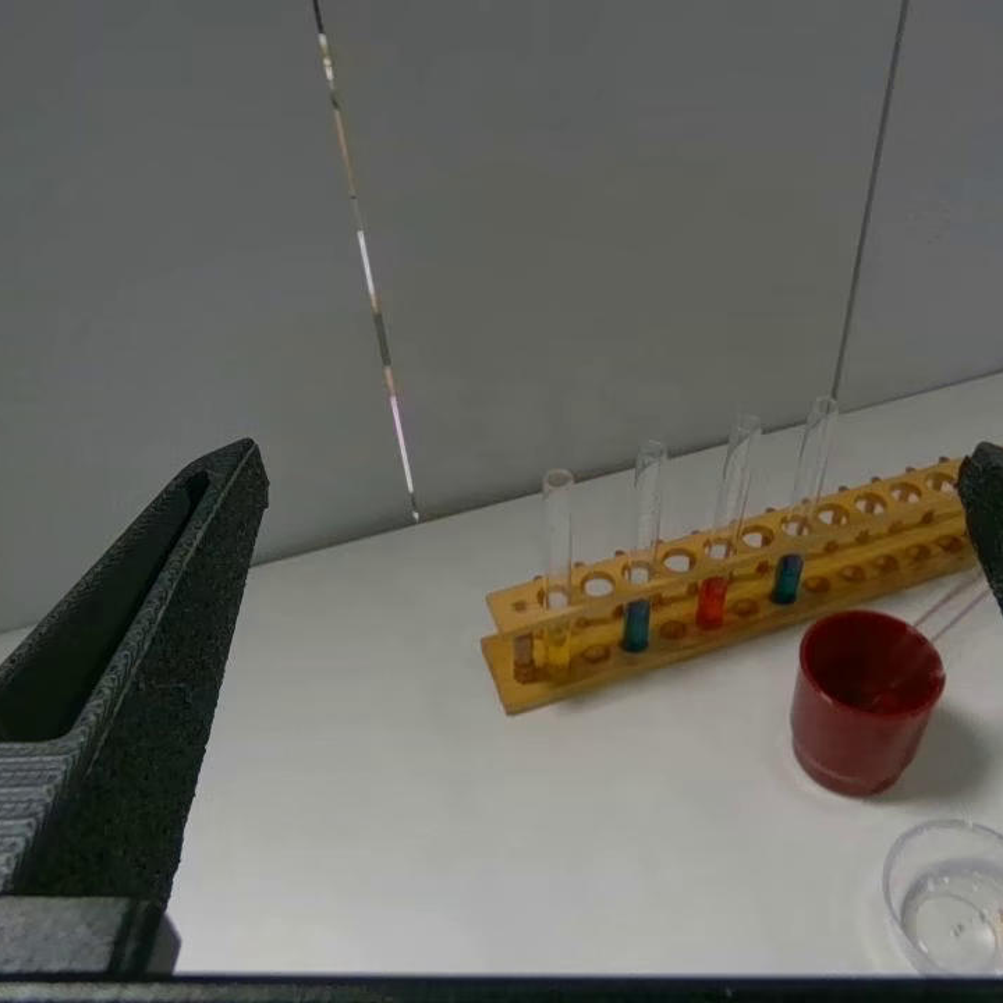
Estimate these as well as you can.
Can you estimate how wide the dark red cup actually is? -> 7.2 centimeters
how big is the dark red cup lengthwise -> 10.8 centimeters
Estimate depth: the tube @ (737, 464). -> 76.7 centimeters
